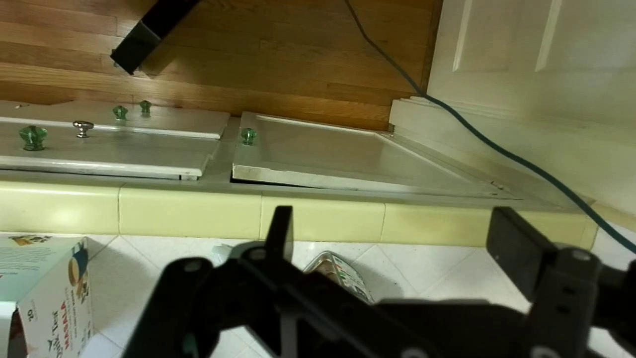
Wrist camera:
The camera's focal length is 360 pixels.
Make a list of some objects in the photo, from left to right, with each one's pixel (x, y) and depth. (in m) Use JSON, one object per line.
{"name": "green glass knob", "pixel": [34, 136], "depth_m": 0.493}
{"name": "silver metal knob", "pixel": [83, 127], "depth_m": 0.631}
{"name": "green glass knob", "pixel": [120, 112], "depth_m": 0.809}
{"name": "black rectangular object", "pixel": [150, 31], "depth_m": 1.026}
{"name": "green glass knob", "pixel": [248, 135], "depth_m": 0.673}
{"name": "white cabinet door", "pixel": [282, 151], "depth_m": 0.695}
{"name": "white cabinet door", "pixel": [533, 59], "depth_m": 0.849}

